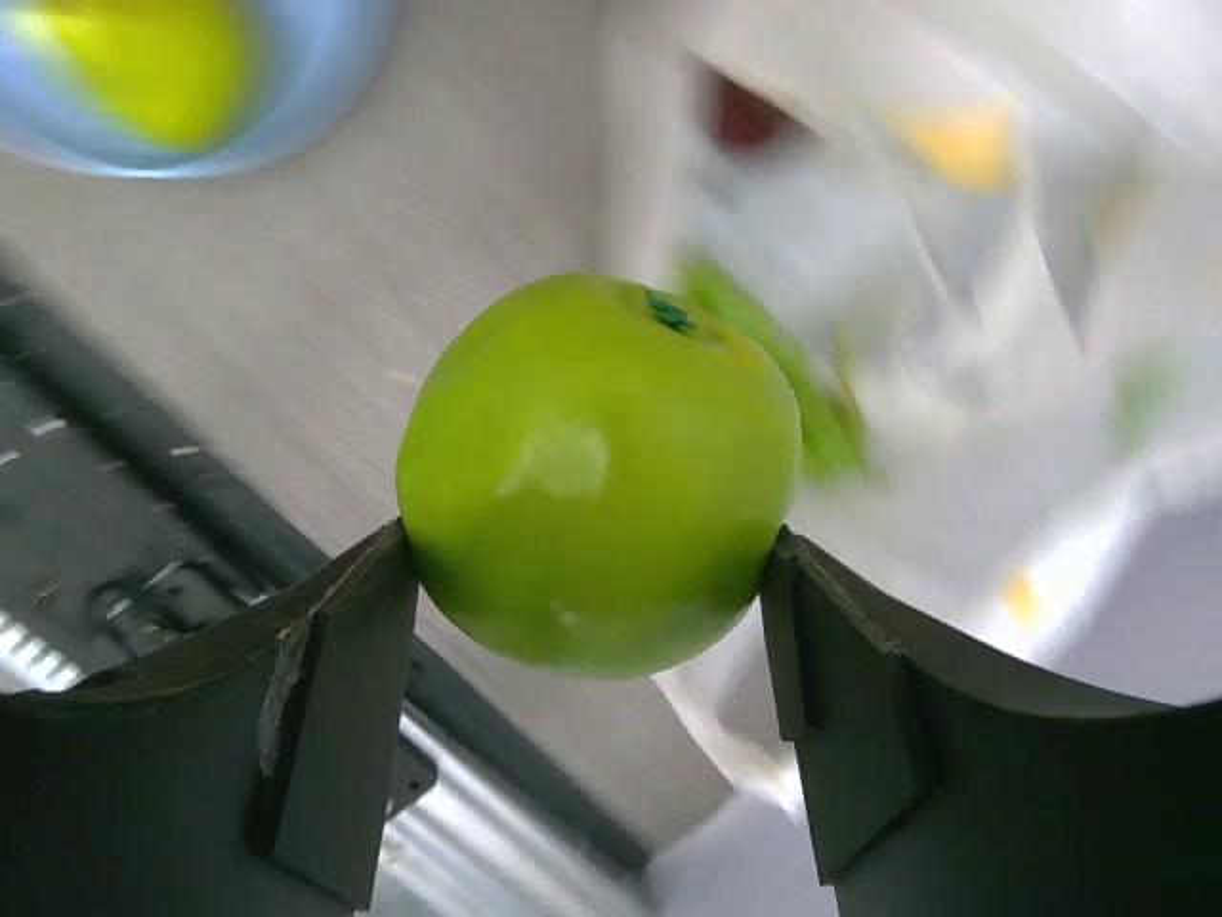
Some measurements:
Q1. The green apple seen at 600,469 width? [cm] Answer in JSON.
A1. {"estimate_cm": 6.7}

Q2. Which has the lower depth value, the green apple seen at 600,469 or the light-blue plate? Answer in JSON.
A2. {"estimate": "green apple"}

